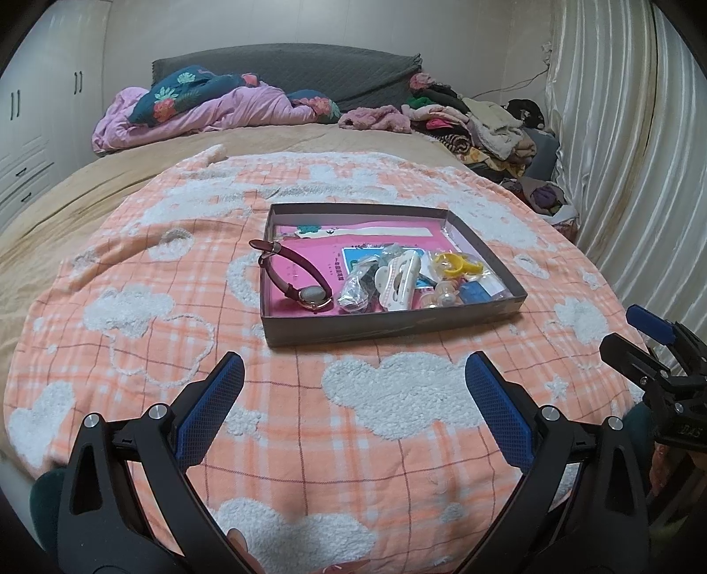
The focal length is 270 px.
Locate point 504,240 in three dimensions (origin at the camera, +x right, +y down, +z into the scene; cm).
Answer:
(30.0, -8.0, 47.5)

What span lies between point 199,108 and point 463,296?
4.989ft

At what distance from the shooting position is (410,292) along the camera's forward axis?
0.268m

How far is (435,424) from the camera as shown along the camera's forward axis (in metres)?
0.200

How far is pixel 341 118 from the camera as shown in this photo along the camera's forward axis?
129.4 centimetres

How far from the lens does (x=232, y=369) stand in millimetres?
96

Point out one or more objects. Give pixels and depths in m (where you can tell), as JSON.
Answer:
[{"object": "dark red strap watch", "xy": [305, 278]}, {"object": "orange blanket", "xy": [154, 309], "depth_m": 0.241}, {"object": "shallow grey box", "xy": [389, 329], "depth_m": 0.252}]

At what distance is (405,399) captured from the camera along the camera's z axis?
0.217 m

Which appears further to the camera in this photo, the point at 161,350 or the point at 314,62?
the point at 314,62

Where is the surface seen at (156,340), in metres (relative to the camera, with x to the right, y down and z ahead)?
(-0.194, 0.059, 0.213)

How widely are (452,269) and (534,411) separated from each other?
276 millimetres

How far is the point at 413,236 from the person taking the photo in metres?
0.426

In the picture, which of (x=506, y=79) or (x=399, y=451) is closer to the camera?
(x=399, y=451)

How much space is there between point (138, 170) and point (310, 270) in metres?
0.862

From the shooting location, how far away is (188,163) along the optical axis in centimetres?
60.5

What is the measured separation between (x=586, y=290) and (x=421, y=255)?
349 mm

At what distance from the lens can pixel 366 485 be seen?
6.22 inches

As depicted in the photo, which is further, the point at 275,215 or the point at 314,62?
the point at 314,62
